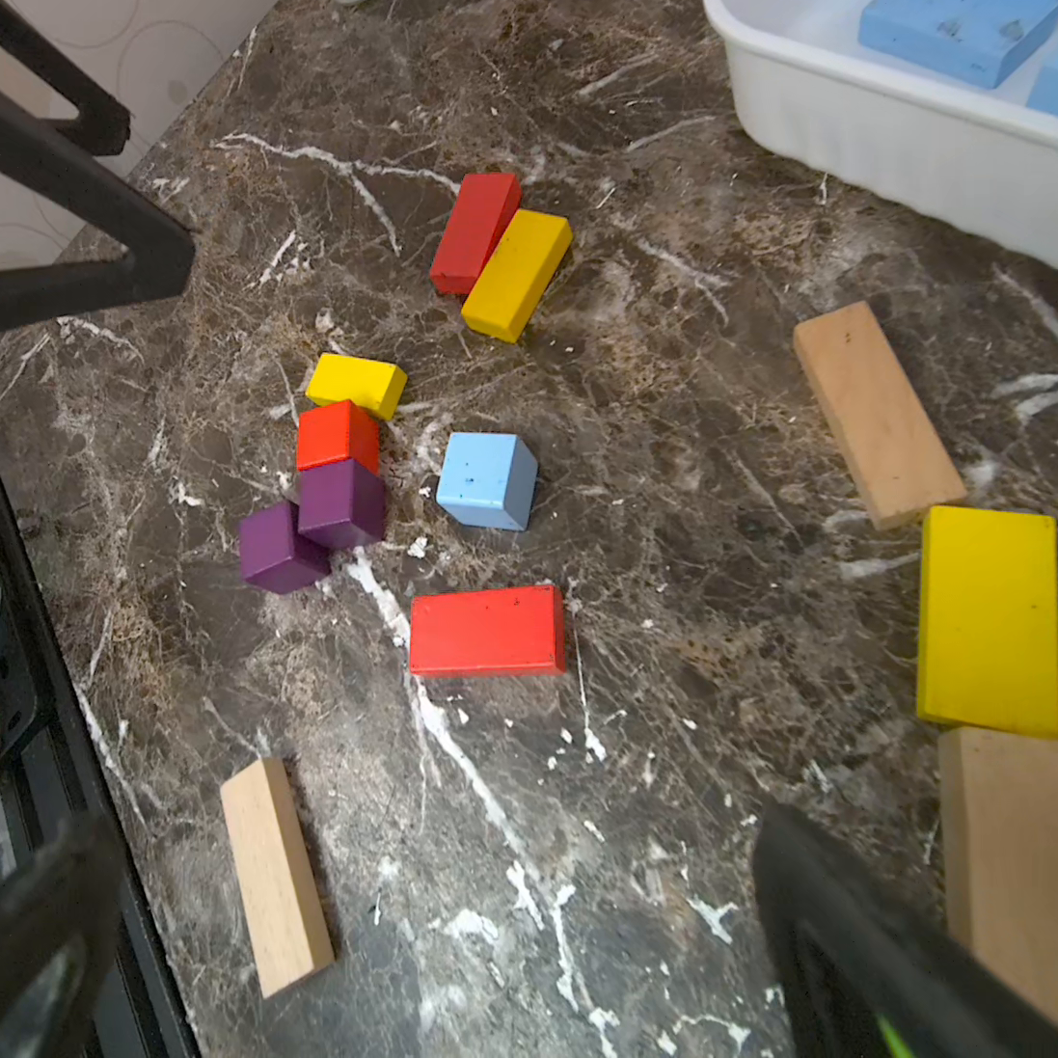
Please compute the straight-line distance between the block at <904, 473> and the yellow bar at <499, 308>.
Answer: Approximately 17 centimetres
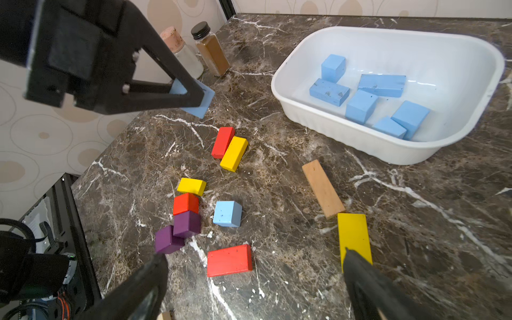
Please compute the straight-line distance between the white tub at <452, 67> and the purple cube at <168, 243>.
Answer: Approximately 45 centimetres
